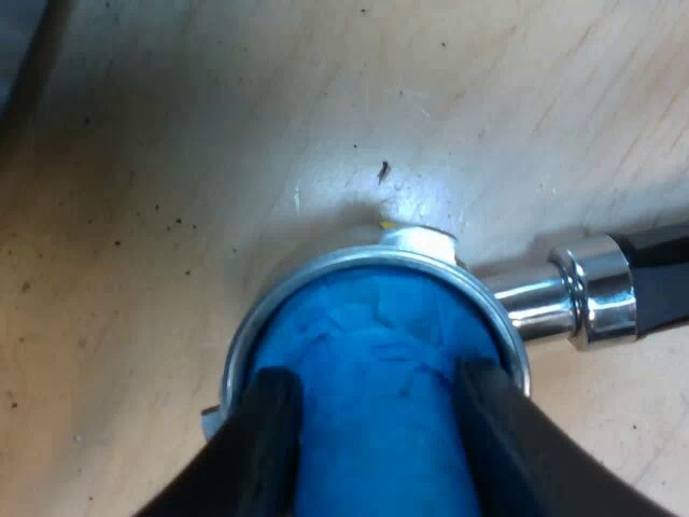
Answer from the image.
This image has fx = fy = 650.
* **closer one (point (351, 380), the wooden bench @ (162, 162)):** point (351, 380)
* **range the wooden bench @ (162, 162) to point (488, 391) (cm):** 7.9
* **camera-to-metal holder @ (355, 259) distance (cm):** 10.9
* **point (661, 477) camera depth (cm):** 16.5
* **the blue tamper @ (377, 334) → the metal holder @ (355, 259) length (cm):** 1.4
* **the blue tamper @ (377, 334) camera range (cm):** 10.1
* **3D dist point (661, 477) to point (351, 380) (cm):** 11.0
* **point (488, 391)-to-point (39, 184) depth gap (cm):** 3.0
